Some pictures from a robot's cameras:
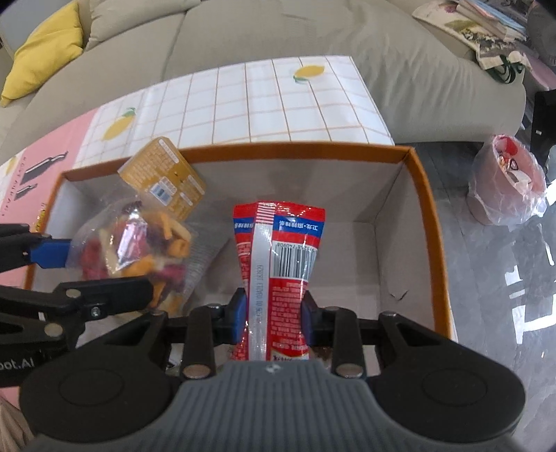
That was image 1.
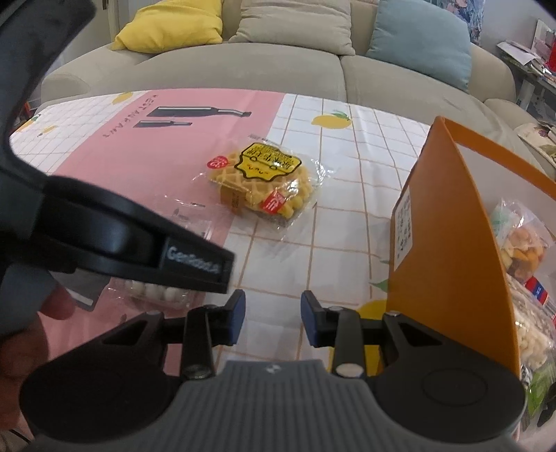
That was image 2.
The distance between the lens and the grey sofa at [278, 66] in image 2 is 559 millimeters.
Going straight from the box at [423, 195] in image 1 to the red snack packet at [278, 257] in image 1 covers 98 millimeters.
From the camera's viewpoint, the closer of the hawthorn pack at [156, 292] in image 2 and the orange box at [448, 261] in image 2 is the orange box.
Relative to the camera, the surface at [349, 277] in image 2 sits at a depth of 198 millimeters.
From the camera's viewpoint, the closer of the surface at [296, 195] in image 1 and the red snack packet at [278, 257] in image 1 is the red snack packet at [278, 257] in image 1.
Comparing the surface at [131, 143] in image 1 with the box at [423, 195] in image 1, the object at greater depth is the surface at [131, 143] in image 1.
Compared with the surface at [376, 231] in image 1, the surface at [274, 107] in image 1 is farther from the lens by 102 millimeters.
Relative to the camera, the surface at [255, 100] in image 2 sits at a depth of 412 millimeters.
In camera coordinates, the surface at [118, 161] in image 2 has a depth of 283 millimeters.
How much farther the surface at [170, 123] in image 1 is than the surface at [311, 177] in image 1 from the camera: 159 millimeters.
